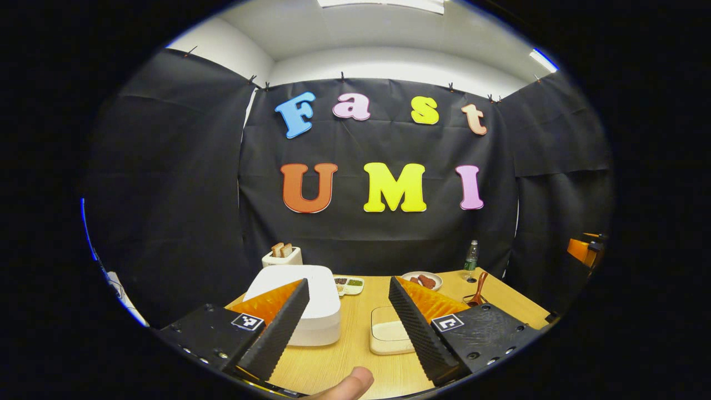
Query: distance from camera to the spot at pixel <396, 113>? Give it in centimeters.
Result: 95.6 centimeters or so.
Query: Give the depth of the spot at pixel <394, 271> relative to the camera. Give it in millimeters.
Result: Roughly 925 millimeters from the viewpoint.
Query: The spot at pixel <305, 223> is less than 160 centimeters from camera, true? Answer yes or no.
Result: Yes
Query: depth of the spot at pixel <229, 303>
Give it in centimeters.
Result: Its depth is about 65.5 centimeters.
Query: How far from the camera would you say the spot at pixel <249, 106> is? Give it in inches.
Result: It's 35.2 inches away.
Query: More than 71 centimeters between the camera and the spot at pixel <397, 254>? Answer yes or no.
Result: Yes
